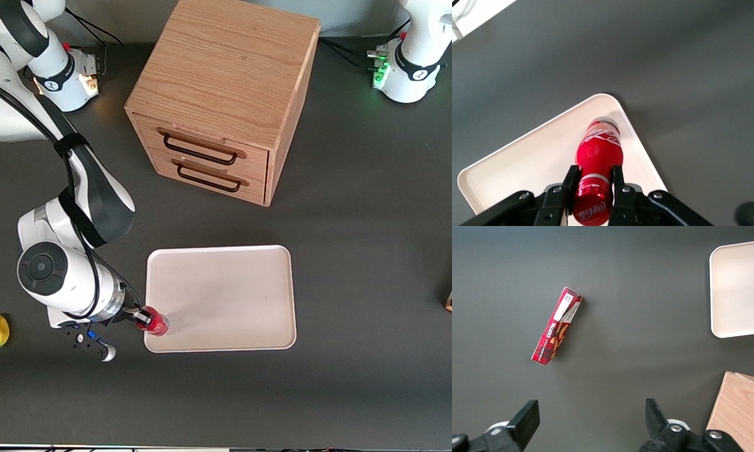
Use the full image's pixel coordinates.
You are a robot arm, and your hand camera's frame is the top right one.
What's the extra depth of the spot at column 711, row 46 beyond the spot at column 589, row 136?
I'd say 105 mm.
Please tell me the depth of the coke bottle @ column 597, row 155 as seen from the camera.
Roughly 157 mm.
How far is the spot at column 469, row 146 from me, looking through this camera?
Depth: 360 mm.
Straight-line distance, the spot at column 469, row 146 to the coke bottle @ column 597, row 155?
Estimated: 336 mm.
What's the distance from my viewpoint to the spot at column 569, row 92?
Roughly 326 mm.
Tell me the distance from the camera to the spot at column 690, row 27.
Looks like 291 mm.
